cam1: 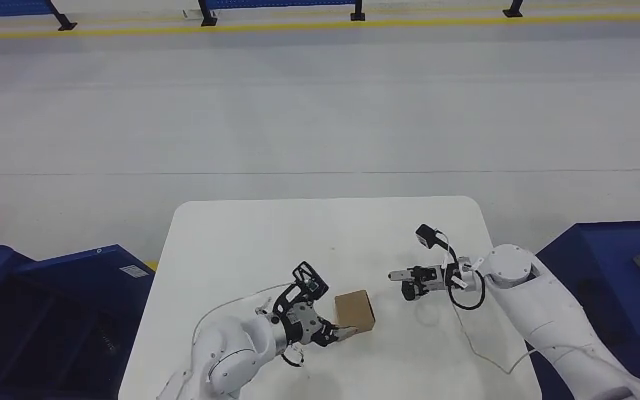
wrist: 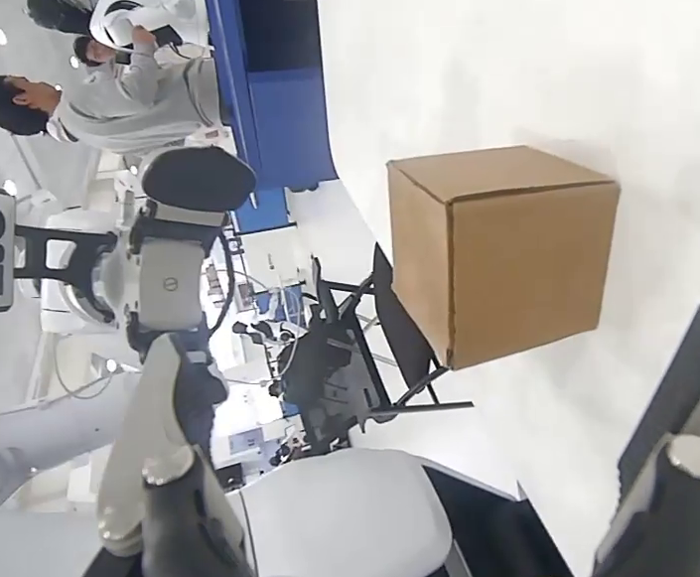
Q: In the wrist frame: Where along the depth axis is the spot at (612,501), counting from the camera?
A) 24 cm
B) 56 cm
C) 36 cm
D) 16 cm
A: A) 24 cm
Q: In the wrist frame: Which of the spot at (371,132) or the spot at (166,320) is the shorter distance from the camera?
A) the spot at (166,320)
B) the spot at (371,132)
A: A) the spot at (166,320)
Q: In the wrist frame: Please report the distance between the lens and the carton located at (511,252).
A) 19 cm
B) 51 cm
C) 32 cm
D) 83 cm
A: A) 19 cm
